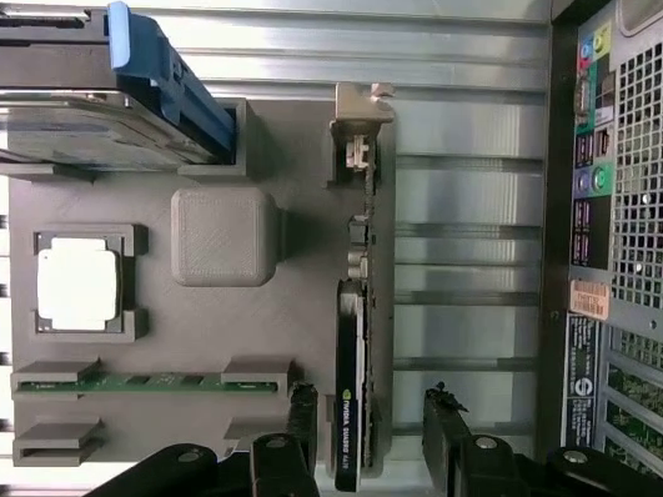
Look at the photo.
Operator: I'm trying to tell which is farther from the camera, the gpu located at 353,377 or the surface at 261,169.
Robot: the surface at 261,169
Operator: How much is the distance from the gpu located at 353,377 to the surface at 477,44?
Robot: 20.4 cm
Operator: For the surface at 661,453 and the surface at 477,44, whose distance to the camera is larger?
Robot: the surface at 477,44
Operator: Estimate the camera's range to the surface at 540,332.
Robot: 27.5 cm
Operator: i need the depth for the surface at 320,194
Robot: 28.2 cm
Operator: How far from the camera would you say the surface at 85,234 is?
Robot: 27.0 cm
Operator: Give the depth of the surface at 6,351 relative to the camera.
Robot: 29.2 cm
